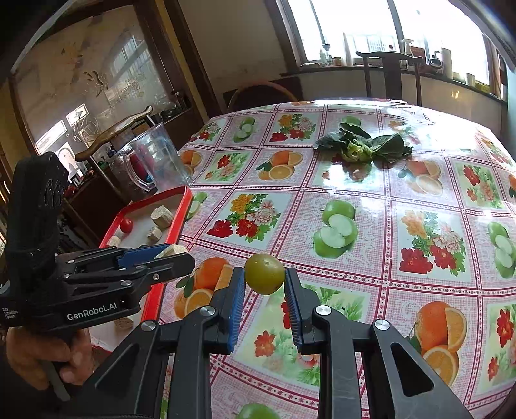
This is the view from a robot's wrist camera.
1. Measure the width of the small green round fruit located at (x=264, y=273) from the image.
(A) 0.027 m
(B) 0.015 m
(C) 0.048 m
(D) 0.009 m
A
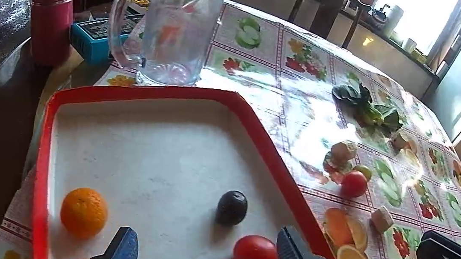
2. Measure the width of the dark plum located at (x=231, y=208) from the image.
0.024 m
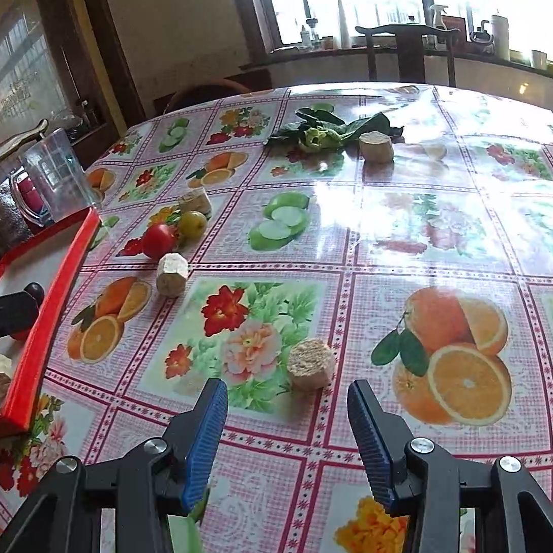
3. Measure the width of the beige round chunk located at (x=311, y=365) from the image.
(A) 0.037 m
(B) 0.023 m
B
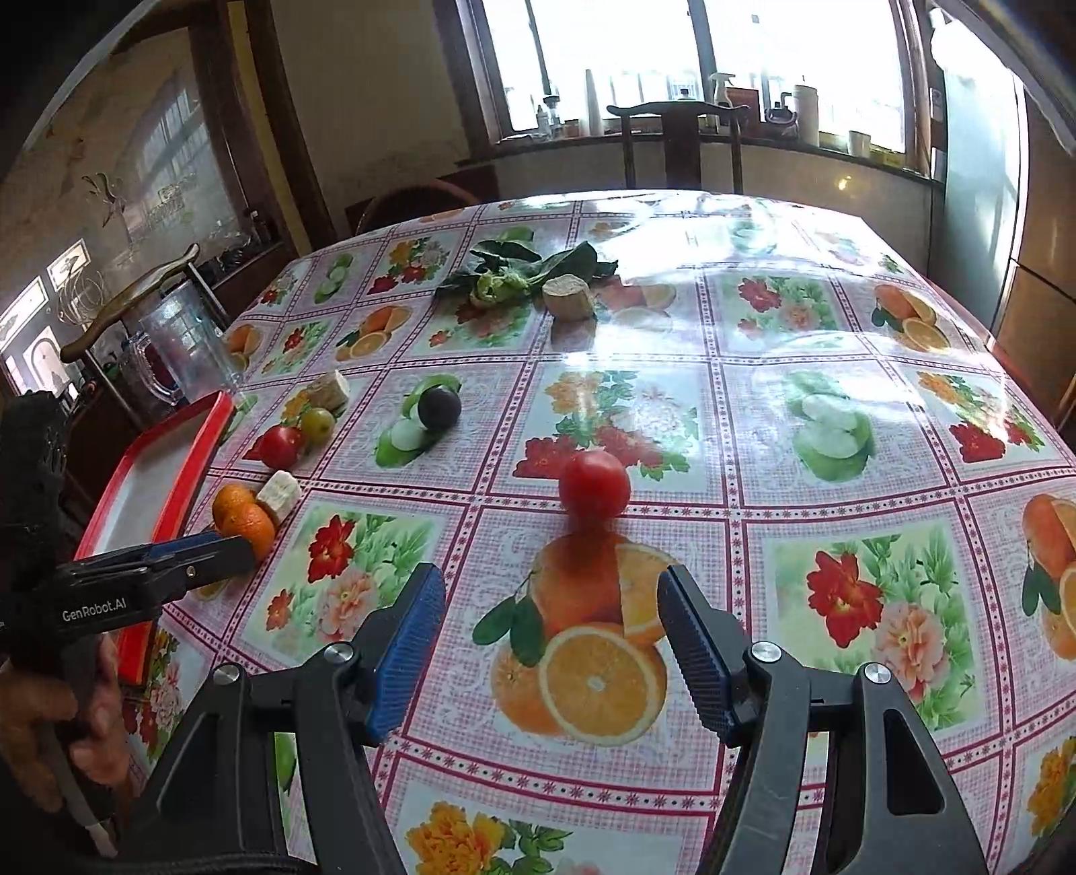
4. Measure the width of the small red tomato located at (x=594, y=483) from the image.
0.030 m
